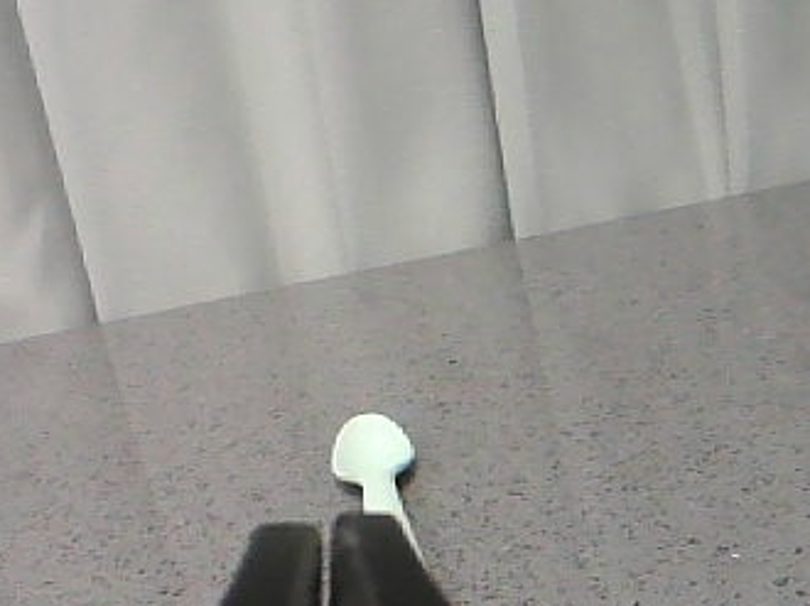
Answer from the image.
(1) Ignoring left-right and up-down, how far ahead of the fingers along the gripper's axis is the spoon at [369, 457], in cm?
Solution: I'd say 31.7 centimetres.
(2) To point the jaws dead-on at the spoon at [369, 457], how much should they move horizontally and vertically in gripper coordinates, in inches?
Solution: It's 1.1 inches right and 6.4 inches down in the gripper's frame.
